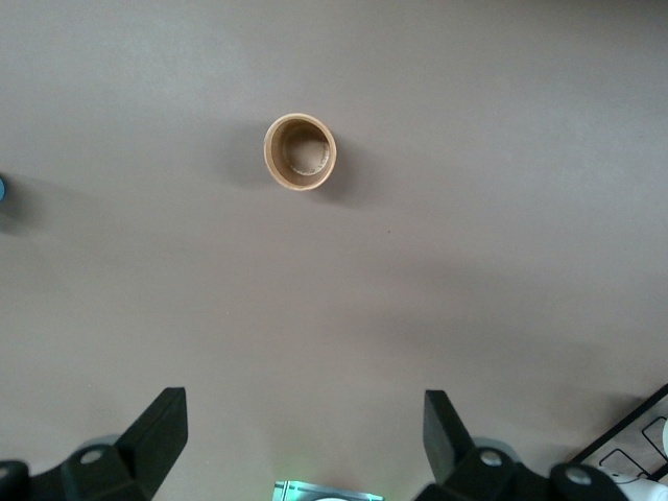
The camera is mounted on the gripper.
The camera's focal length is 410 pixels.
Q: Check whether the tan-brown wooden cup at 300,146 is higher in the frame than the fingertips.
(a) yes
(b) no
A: a
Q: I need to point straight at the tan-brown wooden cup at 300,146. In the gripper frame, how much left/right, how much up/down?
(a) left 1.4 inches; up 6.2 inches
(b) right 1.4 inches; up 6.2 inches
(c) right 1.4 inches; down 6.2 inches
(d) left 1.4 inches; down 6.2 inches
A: a
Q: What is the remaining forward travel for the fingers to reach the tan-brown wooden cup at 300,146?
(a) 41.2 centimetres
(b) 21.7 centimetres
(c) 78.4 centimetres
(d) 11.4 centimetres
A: a
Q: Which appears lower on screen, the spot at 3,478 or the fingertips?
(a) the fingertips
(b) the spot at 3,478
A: b
